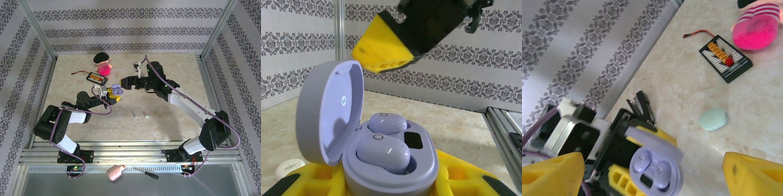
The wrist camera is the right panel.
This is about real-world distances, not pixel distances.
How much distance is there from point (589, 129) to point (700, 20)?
0.537 metres

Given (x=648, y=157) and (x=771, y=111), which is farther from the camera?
(x=771, y=111)

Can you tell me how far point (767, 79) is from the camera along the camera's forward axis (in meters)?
0.324

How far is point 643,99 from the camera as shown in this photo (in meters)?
0.524

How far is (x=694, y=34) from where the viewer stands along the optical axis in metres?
0.538

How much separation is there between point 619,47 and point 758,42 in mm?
496

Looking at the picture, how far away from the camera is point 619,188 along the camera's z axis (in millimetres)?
165

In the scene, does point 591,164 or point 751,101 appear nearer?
point 591,164

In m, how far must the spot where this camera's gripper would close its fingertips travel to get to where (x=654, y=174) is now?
0.059

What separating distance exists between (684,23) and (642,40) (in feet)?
0.637

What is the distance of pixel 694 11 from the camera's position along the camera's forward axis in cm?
59.7

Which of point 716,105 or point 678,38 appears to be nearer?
point 716,105

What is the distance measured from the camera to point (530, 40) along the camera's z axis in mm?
501

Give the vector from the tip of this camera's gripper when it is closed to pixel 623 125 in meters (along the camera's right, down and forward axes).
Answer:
(-0.037, -0.003, 0.106)

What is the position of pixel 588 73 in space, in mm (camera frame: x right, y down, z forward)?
(-254, -104, 631)

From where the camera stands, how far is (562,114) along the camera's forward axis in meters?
0.181

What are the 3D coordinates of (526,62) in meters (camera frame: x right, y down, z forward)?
(-0.409, -0.121, 0.517)

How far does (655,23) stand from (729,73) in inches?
18.27

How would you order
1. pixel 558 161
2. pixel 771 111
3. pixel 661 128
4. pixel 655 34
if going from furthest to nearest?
1. pixel 655 34
2. pixel 661 128
3. pixel 771 111
4. pixel 558 161

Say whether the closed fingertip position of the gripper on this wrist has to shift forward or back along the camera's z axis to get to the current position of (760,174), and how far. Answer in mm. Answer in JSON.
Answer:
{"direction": "back", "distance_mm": 28}

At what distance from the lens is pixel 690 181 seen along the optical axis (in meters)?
0.338

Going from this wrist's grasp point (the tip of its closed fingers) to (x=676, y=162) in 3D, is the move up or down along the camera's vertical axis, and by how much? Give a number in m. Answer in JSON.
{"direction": "down", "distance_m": 0.020}

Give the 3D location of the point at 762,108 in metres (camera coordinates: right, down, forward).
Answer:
(0.213, 0.017, 0.307)

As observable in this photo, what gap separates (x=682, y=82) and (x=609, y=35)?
1.173 feet

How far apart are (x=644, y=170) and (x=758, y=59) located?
13.92 inches

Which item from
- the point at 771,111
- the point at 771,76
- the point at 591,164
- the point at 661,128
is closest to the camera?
the point at 591,164

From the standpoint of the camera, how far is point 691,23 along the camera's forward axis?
1.885ft
